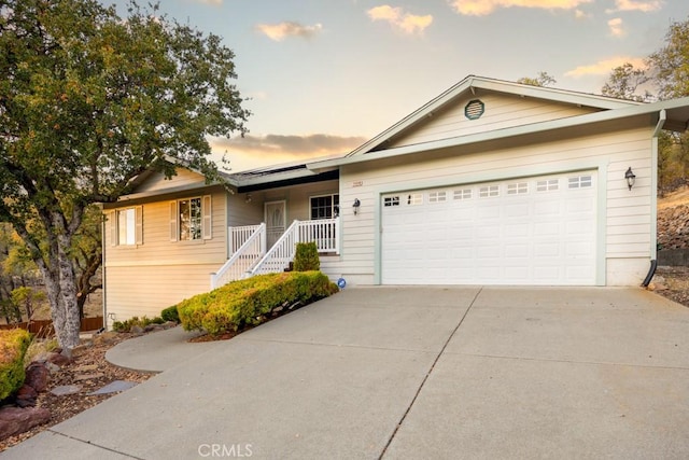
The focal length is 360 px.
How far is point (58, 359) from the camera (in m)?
4.96
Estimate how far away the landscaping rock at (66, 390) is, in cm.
394.3
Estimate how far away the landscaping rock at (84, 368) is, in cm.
484.0
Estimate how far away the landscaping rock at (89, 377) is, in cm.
445.5
